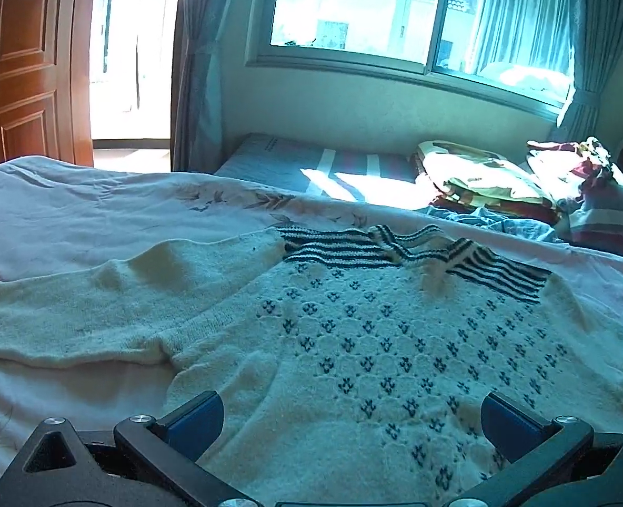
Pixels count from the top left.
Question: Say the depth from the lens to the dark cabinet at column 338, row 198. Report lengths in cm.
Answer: can't see any dark cabinet

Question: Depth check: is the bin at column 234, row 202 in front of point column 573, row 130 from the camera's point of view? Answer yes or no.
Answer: no bin visible

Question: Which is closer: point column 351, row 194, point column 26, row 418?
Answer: point column 26, row 418

